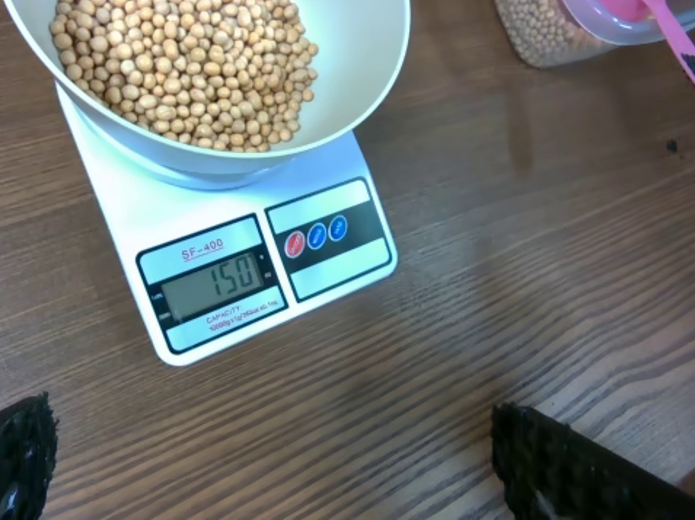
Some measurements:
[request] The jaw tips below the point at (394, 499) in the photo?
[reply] nope
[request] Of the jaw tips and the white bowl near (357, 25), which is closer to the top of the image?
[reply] the white bowl near (357, 25)
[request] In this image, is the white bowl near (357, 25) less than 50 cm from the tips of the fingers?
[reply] yep
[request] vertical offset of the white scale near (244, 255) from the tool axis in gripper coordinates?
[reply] 3.9 cm down
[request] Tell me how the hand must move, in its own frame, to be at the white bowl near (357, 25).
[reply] 3.7 cm right, 7.4 cm up and 19.6 cm forward
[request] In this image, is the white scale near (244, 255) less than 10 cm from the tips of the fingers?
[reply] nope
